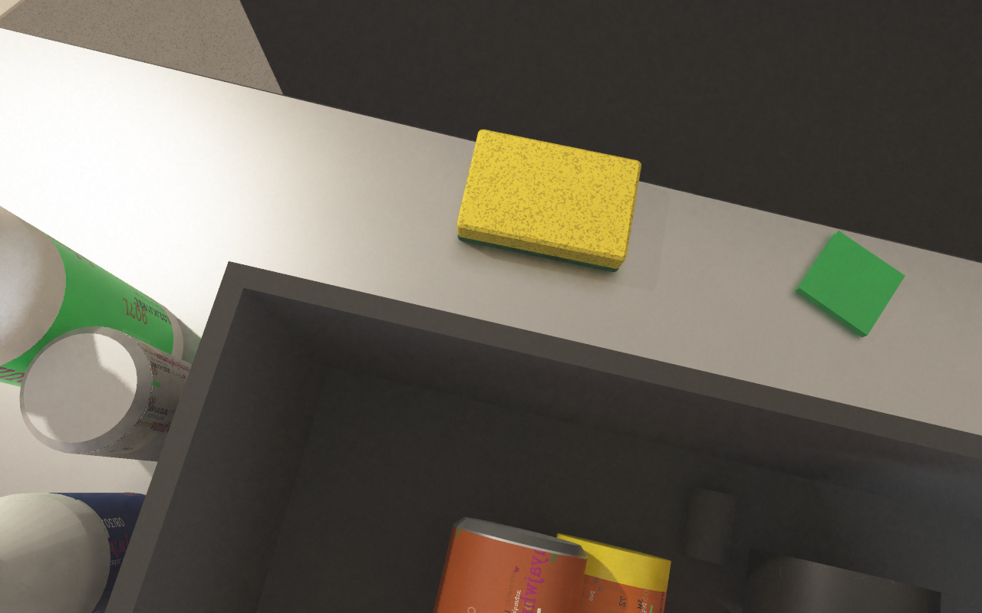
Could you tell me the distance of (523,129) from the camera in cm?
97.2

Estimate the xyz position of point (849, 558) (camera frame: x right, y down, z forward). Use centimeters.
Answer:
(20.9, 14.7, 39.9)

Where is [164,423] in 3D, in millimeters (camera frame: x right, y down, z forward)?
(-145, 52, 304)

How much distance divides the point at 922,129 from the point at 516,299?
60.4 centimetres

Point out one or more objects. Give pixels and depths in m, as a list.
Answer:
- tile [850, 283]: 0.439 m

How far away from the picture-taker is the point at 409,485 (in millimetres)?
401

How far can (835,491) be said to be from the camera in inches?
16.07

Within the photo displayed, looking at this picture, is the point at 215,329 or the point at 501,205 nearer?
the point at 215,329

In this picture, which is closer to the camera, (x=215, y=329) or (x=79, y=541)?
(x=215, y=329)

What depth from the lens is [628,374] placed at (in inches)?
9.94

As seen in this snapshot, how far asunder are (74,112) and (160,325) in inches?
7.12

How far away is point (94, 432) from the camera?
27.5 centimetres

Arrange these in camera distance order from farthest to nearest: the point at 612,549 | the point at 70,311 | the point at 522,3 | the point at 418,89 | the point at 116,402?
the point at 418,89 → the point at 522,3 → the point at 612,549 → the point at 70,311 → the point at 116,402

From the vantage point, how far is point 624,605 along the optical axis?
1.085 feet

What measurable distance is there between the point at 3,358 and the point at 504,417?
0.251 m

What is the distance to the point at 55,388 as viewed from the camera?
0.916 feet

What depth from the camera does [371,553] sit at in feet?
1.280

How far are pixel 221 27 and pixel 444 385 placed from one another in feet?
4.294
